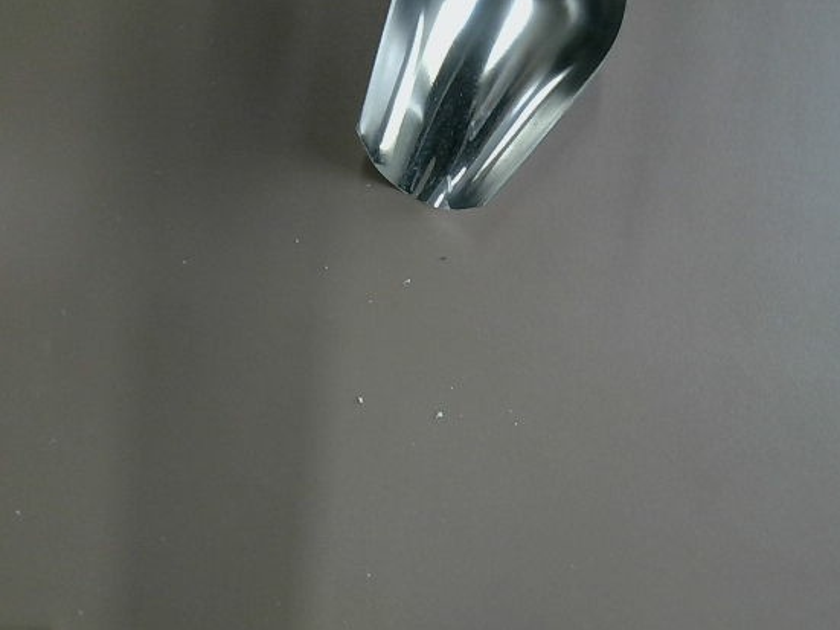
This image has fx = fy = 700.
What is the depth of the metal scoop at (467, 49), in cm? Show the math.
Real size ≈ 9.0 cm
Edge pixels: (386, 27), (584, 83)
Size in the image = √((584 − 386)² + (83 − 27)²) = 206 px
Depth = focal length × real size / size in the image = 700 × 9.0 / 206 = 30.6 cm
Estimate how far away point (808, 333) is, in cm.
35.8
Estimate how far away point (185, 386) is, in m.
0.339
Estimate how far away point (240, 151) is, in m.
0.334
